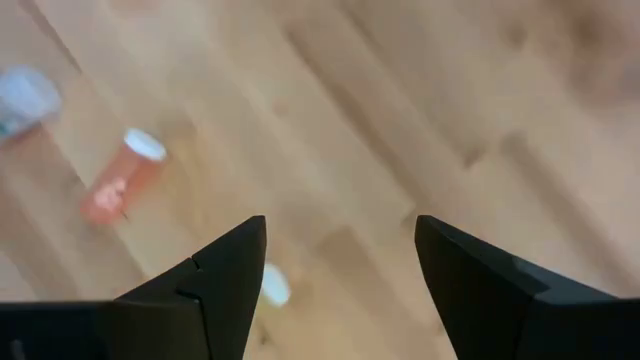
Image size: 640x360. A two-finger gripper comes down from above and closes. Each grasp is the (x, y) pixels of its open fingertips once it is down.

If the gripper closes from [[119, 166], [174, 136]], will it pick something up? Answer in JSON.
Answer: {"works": false, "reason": "finger_hits_object"}

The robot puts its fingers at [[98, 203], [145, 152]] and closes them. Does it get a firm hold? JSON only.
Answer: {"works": false, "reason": "too_narrow"}

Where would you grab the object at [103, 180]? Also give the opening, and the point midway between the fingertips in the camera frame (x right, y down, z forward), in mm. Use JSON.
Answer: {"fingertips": [[80, 218], [167, 139]], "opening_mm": 82, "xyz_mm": [-134, 1, 221]}

